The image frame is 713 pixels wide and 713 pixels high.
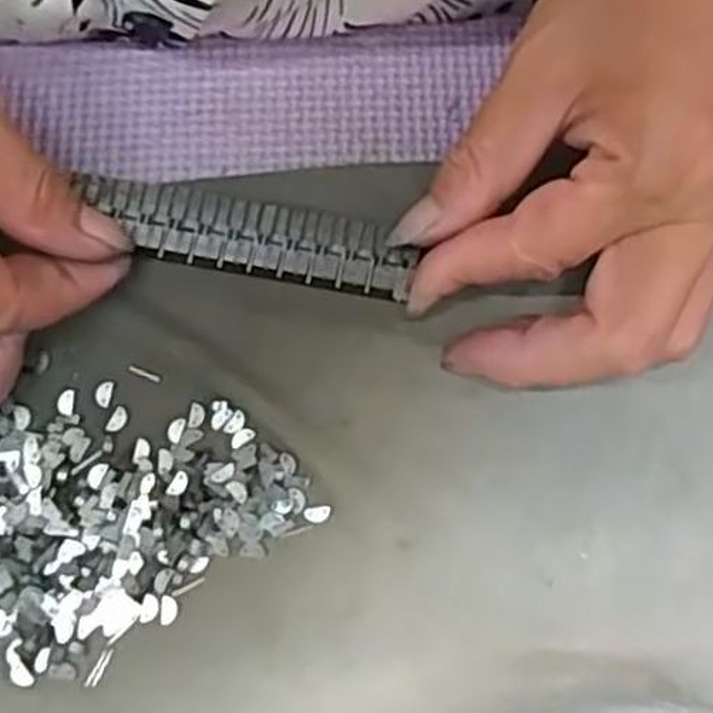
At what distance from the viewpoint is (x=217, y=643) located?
0.785 feet

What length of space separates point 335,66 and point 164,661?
0.564 ft

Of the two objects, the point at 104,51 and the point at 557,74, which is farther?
the point at 104,51

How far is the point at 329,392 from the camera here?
256 mm

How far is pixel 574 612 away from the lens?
243 millimetres

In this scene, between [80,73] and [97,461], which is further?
[80,73]

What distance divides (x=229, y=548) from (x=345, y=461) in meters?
0.036

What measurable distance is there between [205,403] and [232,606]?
0.170 feet

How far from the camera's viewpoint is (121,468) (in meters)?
0.247

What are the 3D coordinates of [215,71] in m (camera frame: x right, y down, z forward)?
(-0.042, -0.084, 0.283)

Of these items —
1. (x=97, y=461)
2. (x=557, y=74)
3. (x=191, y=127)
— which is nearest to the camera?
(x=557, y=74)

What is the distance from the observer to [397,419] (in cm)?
25.6

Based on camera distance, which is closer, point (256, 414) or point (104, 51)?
point (256, 414)

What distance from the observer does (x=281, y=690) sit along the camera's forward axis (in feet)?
0.773

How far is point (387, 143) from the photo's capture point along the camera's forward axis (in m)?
0.279

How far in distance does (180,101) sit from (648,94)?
0.453 feet

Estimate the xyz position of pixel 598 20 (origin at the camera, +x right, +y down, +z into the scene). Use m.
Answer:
(0.057, -0.079, 0.221)

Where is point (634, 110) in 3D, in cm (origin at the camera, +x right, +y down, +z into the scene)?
(6.1, -5.4, 20.7)

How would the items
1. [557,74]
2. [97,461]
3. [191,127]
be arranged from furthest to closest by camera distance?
1. [191,127]
2. [97,461]
3. [557,74]

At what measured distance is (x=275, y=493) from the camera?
0.810ft

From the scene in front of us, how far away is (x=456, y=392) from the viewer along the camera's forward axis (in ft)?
0.850

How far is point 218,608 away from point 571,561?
0.294 ft
